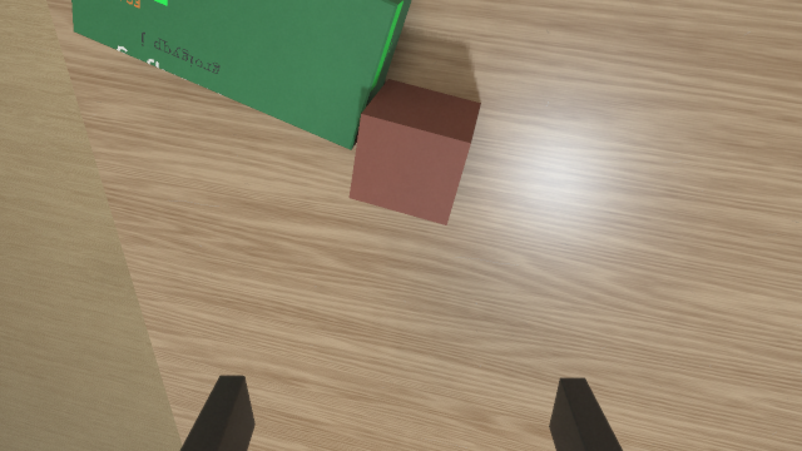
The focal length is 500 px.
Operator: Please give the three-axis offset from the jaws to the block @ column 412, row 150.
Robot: right by 4 millimeters; up by 16 millimeters; forward by 101 millimeters
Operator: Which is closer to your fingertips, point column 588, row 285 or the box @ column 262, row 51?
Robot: the box @ column 262, row 51
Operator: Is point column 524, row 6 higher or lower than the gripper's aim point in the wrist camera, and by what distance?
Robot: up by 62 millimeters
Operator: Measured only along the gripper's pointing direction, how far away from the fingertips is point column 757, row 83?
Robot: 114 millimeters
